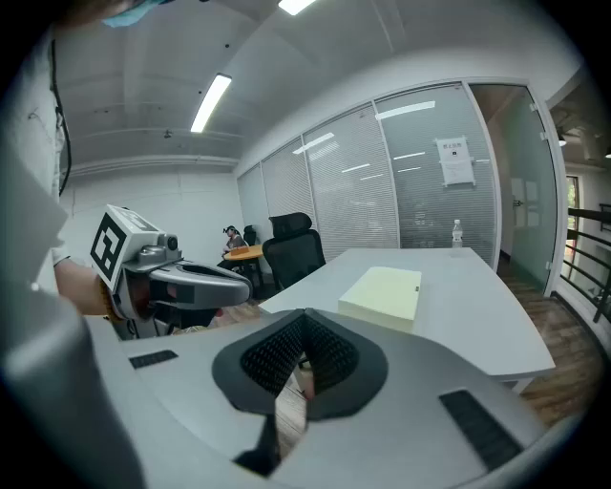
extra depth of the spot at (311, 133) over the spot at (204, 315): 166.3 centimeters
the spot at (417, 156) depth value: 113.9 centimeters
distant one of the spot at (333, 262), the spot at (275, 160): the spot at (275, 160)
